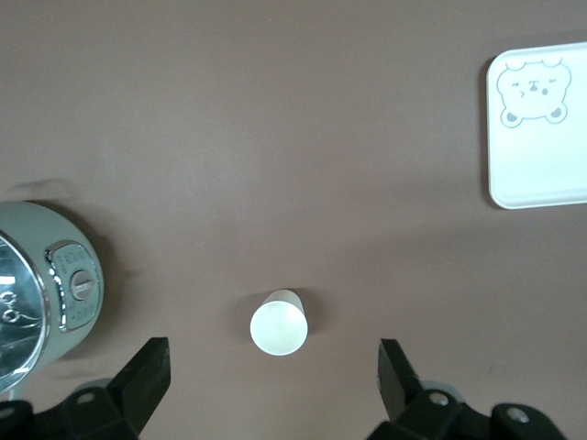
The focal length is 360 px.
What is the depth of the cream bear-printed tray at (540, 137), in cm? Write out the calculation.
Actual size ≈ 22.3 cm
Edge pixels: (536, 48), (536, 206)
Size in pixels = 206 - 48 = 158 px
Distance from the camera = focal length · actual size / size in pixels = 360 · 22.3 / 158 = 50.8 cm
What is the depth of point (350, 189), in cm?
53.1
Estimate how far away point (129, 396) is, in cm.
11.7
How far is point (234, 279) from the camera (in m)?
0.556
